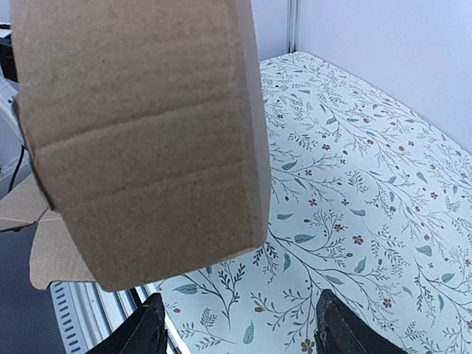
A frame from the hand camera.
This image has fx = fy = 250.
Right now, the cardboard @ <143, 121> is 8.0 cm from the gripper tips.
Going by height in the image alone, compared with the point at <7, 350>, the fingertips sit higher.
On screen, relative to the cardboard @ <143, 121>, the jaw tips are lower.
